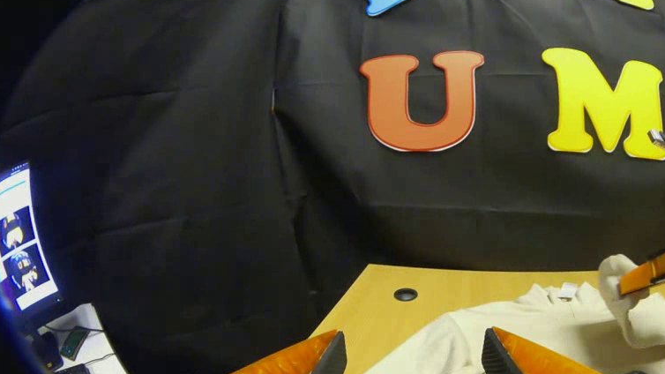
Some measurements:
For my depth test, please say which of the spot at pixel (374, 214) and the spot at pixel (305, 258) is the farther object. The spot at pixel (305, 258)
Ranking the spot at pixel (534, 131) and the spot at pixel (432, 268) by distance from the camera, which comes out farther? The spot at pixel (432, 268)
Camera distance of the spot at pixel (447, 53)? 561 mm
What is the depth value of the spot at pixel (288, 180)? 769 mm
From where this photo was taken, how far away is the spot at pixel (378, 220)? 688 mm
